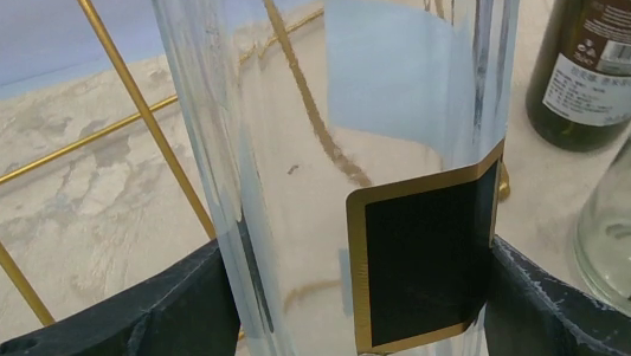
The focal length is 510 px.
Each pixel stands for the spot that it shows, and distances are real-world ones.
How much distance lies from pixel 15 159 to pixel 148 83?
10.5 centimetres

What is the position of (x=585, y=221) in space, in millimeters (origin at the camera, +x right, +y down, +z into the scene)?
(156, 26, 276)

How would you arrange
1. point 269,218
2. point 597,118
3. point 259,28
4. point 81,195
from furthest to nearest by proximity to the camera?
point 81,195 → point 597,118 → point 269,218 → point 259,28

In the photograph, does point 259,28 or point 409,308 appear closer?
point 259,28

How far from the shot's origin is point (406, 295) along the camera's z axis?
0.114m

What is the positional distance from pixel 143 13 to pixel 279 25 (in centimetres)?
39.8

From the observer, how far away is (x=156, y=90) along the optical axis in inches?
16.32

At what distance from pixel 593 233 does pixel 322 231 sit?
0.219 meters

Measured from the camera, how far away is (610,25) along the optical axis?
0.791 ft

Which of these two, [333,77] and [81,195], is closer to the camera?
[333,77]

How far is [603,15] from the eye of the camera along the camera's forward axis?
0.241m

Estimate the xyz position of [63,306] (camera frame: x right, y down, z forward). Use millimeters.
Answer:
(-149, 77, 330)

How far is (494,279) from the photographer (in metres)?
0.116

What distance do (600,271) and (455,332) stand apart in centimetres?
18.8

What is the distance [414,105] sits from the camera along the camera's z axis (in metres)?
0.090

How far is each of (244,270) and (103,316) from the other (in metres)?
0.030

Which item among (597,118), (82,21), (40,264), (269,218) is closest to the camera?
(269,218)

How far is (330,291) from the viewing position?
114mm

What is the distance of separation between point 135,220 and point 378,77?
299 millimetres

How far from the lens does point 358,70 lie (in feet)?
0.287

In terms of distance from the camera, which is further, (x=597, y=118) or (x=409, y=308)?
(x=597, y=118)

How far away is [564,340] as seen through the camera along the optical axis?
7.4 cm

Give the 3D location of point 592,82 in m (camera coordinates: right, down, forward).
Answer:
(0.160, -0.056, 0.274)
